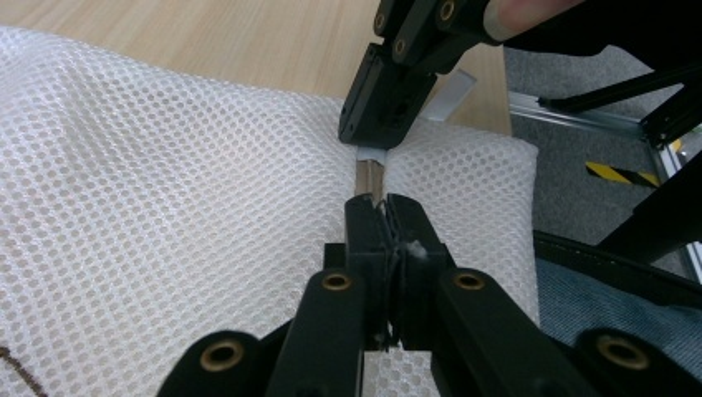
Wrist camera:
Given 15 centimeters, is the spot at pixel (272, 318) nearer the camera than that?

Yes

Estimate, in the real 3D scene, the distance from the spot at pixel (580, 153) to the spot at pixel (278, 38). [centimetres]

~114 centimeters

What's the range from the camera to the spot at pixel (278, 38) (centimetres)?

~19 centimeters

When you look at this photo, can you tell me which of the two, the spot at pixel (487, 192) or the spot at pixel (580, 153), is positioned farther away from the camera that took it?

The spot at pixel (580, 153)

